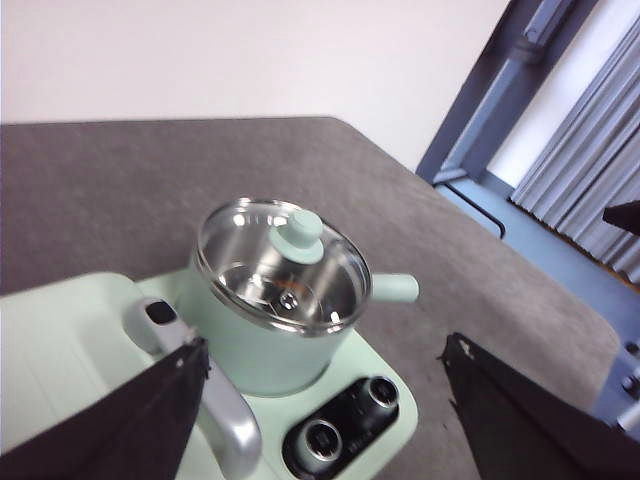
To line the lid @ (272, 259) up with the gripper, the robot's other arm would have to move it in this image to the right.
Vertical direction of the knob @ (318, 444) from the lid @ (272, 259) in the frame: down
